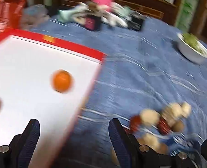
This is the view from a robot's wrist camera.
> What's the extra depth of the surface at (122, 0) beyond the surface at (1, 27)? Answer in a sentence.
Behind the surface at (1, 27), at a greater camera distance, sits the surface at (122, 0), by 46.6 cm.
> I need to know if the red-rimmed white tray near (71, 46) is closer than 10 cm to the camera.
no
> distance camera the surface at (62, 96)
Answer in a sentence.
The distance between the lens and the surface at (62, 96) is 21.6 cm.
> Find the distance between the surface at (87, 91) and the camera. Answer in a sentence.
Seen from the camera, the surface at (87, 91) lies at a depth of 23.6 cm.
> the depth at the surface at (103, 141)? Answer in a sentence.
The surface at (103, 141) lies at roughly 18.0 cm from the camera.
